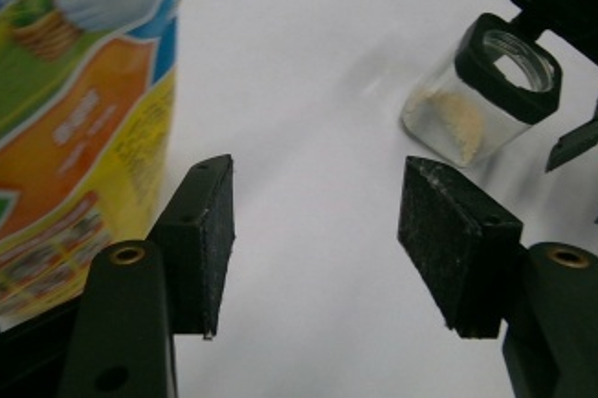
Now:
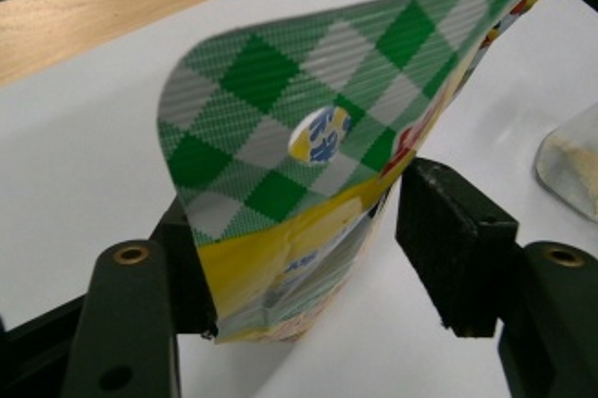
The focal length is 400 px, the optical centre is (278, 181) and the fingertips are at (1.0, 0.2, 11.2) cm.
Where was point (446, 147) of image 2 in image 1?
[307, 99]
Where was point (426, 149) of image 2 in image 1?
[288, 102]
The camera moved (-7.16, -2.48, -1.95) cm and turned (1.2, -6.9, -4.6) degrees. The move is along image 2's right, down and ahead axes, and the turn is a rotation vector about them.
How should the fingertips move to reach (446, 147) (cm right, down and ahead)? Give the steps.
Match in image 1: (307, 99)
Lens distortion: small
With the camera's turn undone = (307, 99) rotated by (-1.2, 6.9, 4.6) degrees = (362, 111)
Parallax in x = 362 - 446 = -84 px
Pixels from centre = 362 - 278 = 84 px
Depth = (focal length * move right - pixels from centre * move ahead) / parallax = (400 * (-7.16) - 84 * (-1.95)) / (-84) = (-2864 - (-163.8)) / (-84) = -2700.2 / (-84) = 32.1 cm
Right of the camera = (x - centre x) * depth / focal length = (446 - 278) * 32.1 / 400 = 13.5 cm
Down from the camera = (y - centre y) * depth / focal length = (147 - 181) * 32.1 / 400 = -2.7 cm
From the fingertips = (right, down, depth) - fingertips = (13.5, -2.7, 32.1) - (1.0, 0.2, 11.2) = (12.5, -2.9, 20.9) cm
If I closed now, would that point be between the fingertips? no
